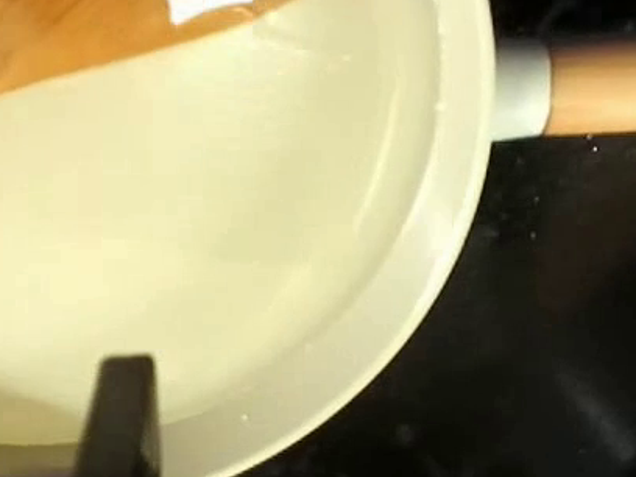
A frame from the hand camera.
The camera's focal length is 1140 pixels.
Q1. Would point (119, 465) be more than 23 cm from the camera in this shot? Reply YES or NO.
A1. NO

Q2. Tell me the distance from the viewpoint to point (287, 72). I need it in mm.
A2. about 399 mm

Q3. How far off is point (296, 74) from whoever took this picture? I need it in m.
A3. about 0.399 m

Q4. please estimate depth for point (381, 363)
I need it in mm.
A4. about 399 mm

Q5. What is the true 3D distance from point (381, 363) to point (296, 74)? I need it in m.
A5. about 0.105 m

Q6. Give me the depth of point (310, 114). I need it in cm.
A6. about 40.7 cm

